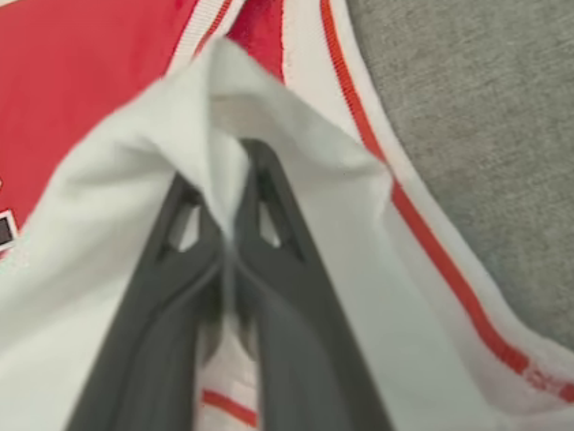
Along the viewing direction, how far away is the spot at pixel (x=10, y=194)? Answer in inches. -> The camera is separated from the spot at pixel (x=10, y=194) by 8.5 in.
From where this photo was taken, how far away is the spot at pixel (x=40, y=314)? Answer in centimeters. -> The spot at pixel (x=40, y=314) has a depth from the camera of 11.8 cm.
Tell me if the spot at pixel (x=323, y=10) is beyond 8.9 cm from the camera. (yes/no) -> yes
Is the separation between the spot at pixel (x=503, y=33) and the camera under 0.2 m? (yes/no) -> yes
